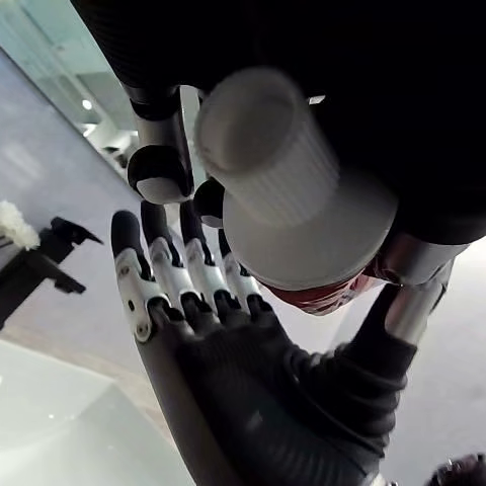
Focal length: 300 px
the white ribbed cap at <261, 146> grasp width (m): 0.022
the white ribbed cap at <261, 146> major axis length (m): 0.032
